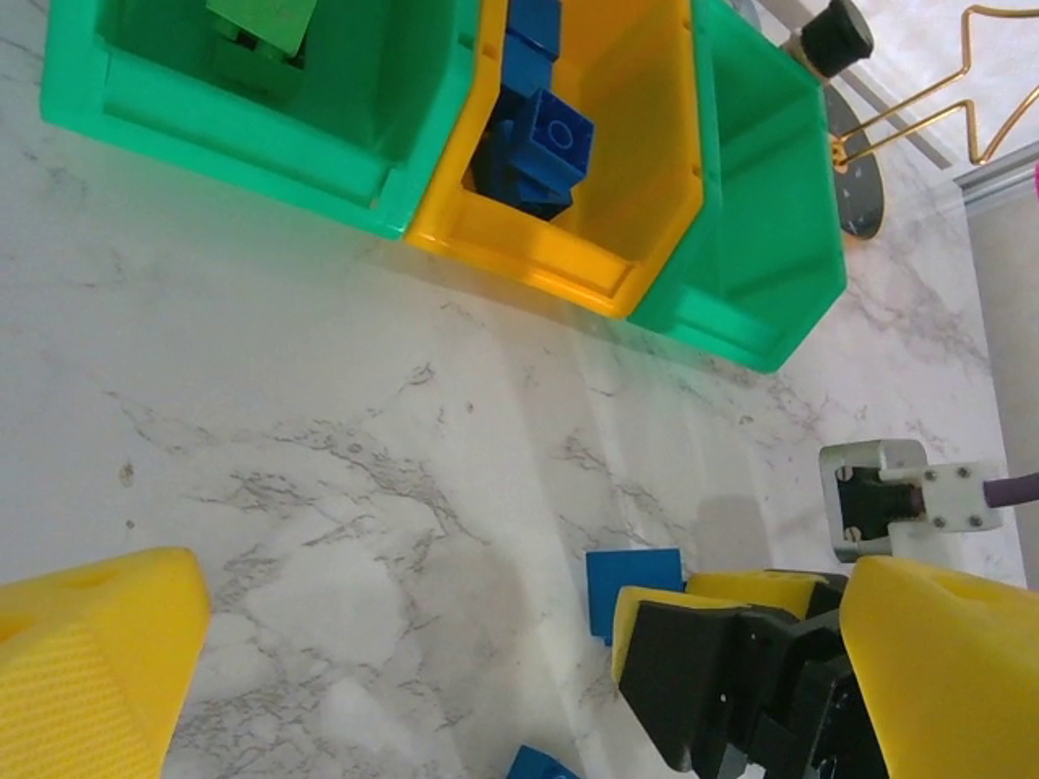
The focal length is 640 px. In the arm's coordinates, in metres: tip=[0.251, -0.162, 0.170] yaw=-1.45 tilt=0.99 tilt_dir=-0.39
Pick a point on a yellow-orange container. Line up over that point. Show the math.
Yellow-orange container: at (622, 72)
Spot straight below the gripper: (250, 579)
Error right in the image ≈ 0.149 m
Error up in the image ≈ 0.269 m
Image right, in the arm's axes = (cos(yaw), sin(yaw)) = (cos(-1.45), sin(-1.45)) = (0.121, -0.993)
Image up, in the arm's axes = (-sin(yaw), cos(yaw)) = (0.993, 0.121)
Move = error right * image right + error up * image up = 0.149 * (0.121, -0.993) + 0.269 * (0.993, 0.121) = (0.285, -0.115) m
Goal = tip + move = (0.251, -0.162) + (0.285, -0.115) = (0.536, -0.277) m
Length of the move = sqrt(0.285^2 + (-0.115)^2) = 0.307 m
Lined up before moving (within 0.02 m)? 0.307 >= 0.02, so no
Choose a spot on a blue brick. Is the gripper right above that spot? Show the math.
Blue brick: at (549, 145)
Spot straight below the gripper: (250, 579)
Error right in the image ≈ 0.086 m
Error up in the image ≈ 0.182 m
Image right, in the arm's axes = (cos(yaw), sin(yaw)) = (cos(-1.45), sin(-1.45)) = (0.121, -0.993)
Image up, in the arm's axes = (-sin(yaw), cos(yaw)) = (0.993, 0.121)
Move = error right * image right + error up * image up = 0.086 * (0.121, -0.993) + 0.182 * (0.993, 0.121) = (0.191, -0.063) m
Goal = tip + move = (0.251, -0.162) + (0.191, -0.063) = (0.442, -0.225) m
Length of the move = sqrt(0.191^2 + (-0.063)^2) = 0.201 m
Lined up (within 0.02 m)? 0.201 >= 0.02, so no
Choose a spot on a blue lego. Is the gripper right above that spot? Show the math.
Blue lego: at (655, 568)
Spot straight below the gripper: (250, 579)
Error right in the image ≈ 0.167 m
Error up in the image ≈ 0.008 m
Image right, in the arm's axes = (cos(yaw), sin(yaw)) = (cos(-1.45), sin(-1.45)) = (0.121, -0.993)
Image up, in the arm's axes = (-sin(yaw), cos(yaw)) = (0.993, 0.121)
Move = error right * image right + error up * image up = 0.167 * (0.121, -0.993) + 0.008 * (0.993, 0.121) = (0.028, -0.165) m
Goal = tip + move = (0.251, -0.162) + (0.028, -0.165) = (0.279, -0.327) m
Length of the move = sqrt(0.028^2 + (-0.165)^2) = 0.167 m
Lined up (within 0.02 m)? 0.167 >= 0.02, so no
